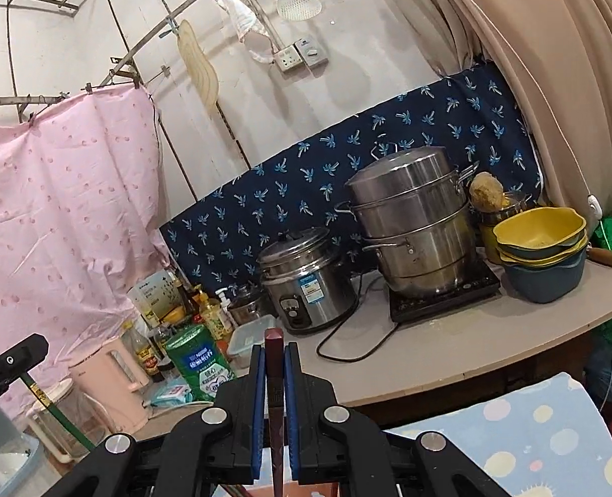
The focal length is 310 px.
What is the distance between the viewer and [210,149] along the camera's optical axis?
1205 mm

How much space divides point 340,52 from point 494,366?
1095 millimetres

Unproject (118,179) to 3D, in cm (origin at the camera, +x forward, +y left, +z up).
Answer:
(102.0, 70.7, 28.3)

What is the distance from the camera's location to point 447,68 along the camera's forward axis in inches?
34.98

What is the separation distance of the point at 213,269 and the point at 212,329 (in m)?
0.31

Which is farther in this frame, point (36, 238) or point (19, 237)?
point (36, 238)

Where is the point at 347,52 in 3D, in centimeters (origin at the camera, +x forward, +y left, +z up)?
(99.0, -16.9, 73.1)

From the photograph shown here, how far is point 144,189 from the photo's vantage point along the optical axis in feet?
3.76

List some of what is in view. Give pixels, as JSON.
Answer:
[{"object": "blue spotted cloth", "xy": [525, 469]}, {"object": "dark red chopstick", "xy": [277, 484]}, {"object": "green chopstick", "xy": [65, 421]}]

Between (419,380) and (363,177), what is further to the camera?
(363,177)

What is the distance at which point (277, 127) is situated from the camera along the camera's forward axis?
1.13m

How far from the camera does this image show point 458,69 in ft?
2.79

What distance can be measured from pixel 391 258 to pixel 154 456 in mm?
691

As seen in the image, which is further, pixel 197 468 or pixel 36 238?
pixel 36 238

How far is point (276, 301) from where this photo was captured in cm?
88.1

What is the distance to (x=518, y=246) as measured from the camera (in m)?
0.52

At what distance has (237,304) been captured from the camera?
110.7cm

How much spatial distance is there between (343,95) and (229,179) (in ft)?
1.83
